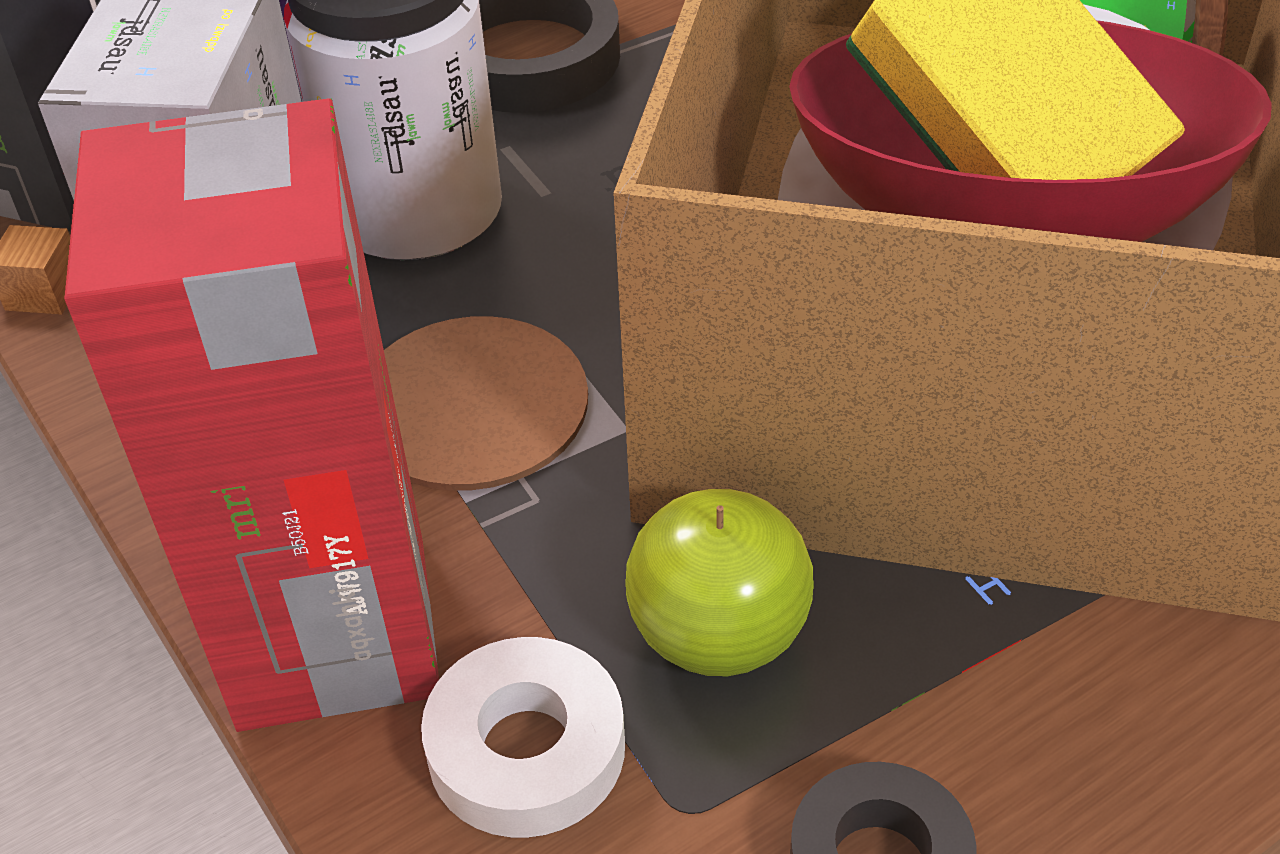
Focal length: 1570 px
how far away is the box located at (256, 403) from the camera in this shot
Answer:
It's about 465 mm away.
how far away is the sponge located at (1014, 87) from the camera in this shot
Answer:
It's about 609 mm away.
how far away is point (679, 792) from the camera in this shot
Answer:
It's about 558 mm away.
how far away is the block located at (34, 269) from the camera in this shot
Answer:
It's about 724 mm away.
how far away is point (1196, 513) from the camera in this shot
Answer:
It's about 569 mm away.
